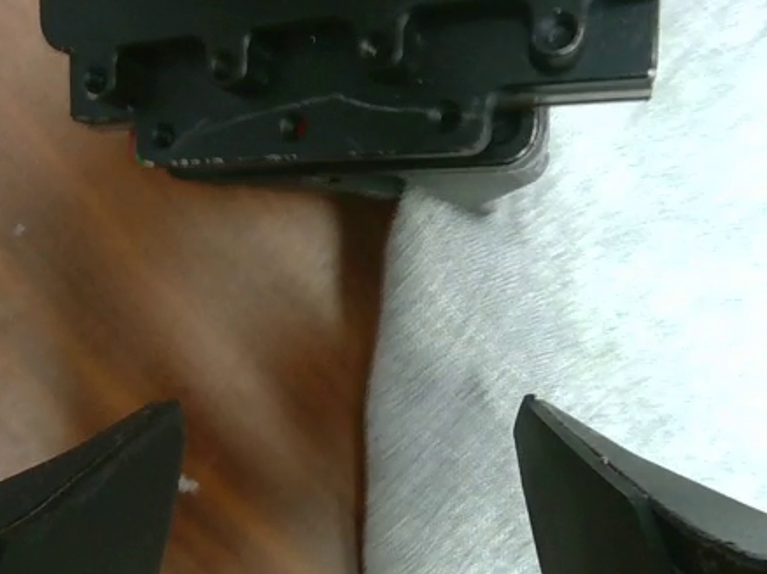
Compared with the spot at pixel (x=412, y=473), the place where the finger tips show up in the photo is higher.
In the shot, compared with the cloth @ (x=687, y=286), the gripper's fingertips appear lower.
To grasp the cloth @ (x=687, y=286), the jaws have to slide right.
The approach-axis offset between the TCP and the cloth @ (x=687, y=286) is 63mm.
